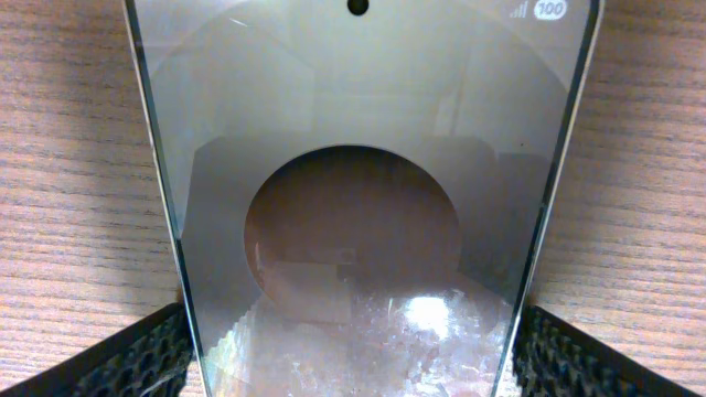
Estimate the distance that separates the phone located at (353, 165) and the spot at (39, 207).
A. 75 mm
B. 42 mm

A. 75 mm

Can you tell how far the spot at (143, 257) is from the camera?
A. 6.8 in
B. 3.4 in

B. 3.4 in

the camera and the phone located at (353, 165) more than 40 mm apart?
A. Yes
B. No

A. Yes

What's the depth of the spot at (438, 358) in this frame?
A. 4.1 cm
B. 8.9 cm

B. 8.9 cm

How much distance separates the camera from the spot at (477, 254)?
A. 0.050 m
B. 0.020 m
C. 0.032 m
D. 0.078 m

D. 0.078 m

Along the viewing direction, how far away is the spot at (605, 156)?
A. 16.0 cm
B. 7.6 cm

B. 7.6 cm

